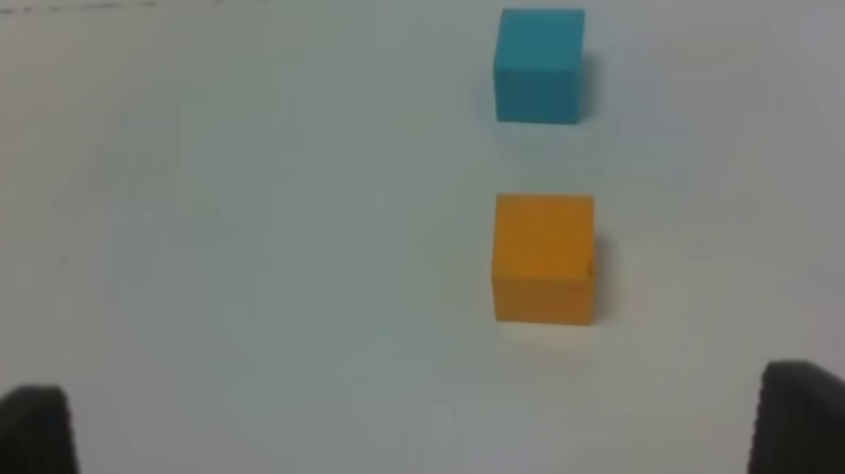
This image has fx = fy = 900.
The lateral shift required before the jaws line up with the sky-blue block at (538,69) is 7.2 centimeters right.
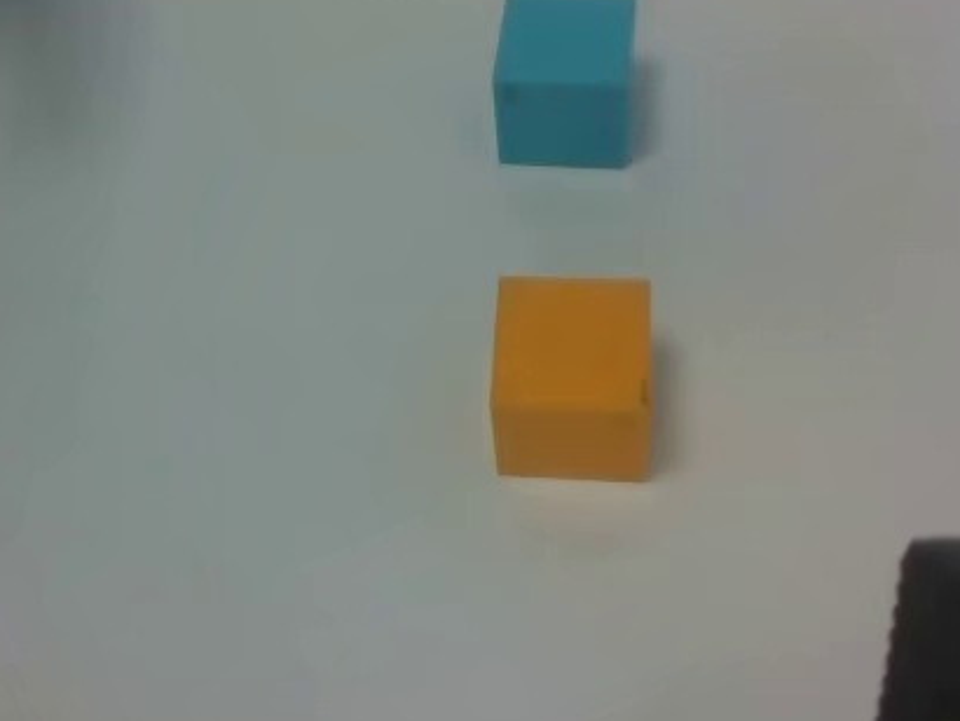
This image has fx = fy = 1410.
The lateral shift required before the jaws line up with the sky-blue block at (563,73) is 7.5 centimeters right.
